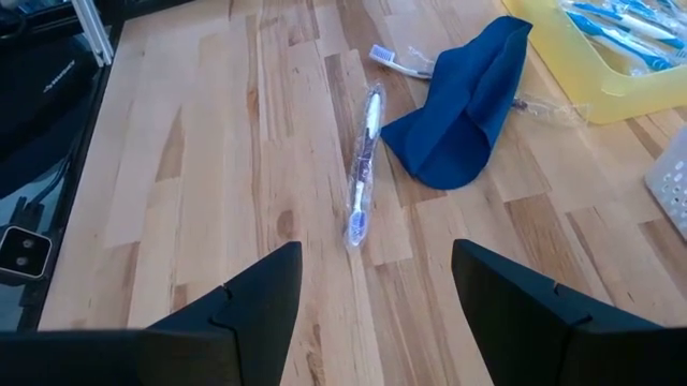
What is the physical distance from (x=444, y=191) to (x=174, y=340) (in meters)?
0.30

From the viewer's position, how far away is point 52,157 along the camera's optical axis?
39.49 inches

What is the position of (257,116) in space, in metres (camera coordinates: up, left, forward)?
(0.092, 0.111, 0.413)

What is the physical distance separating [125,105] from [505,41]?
47.5 centimetres

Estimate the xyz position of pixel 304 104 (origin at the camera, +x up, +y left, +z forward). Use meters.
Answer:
(0.104, 0.054, 0.408)

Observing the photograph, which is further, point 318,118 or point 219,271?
point 318,118

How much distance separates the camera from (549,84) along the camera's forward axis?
359 millimetres

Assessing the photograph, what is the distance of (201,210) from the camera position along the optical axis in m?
0.36

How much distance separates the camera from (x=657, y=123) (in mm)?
316

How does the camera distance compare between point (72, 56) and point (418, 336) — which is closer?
point (418, 336)

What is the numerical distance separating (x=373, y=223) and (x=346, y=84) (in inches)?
7.27

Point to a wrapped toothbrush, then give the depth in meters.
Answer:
(363,166), 0.337 meters

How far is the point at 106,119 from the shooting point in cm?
45.9

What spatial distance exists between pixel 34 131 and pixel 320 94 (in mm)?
985

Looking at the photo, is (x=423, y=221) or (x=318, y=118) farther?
(x=318, y=118)

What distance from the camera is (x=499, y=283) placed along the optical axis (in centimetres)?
7.8

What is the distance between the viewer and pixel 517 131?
33.9cm

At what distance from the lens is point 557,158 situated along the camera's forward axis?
0.32 metres

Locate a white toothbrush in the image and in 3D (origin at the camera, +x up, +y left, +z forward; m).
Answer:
(397, 62), at (0.156, -0.057, 0.414)
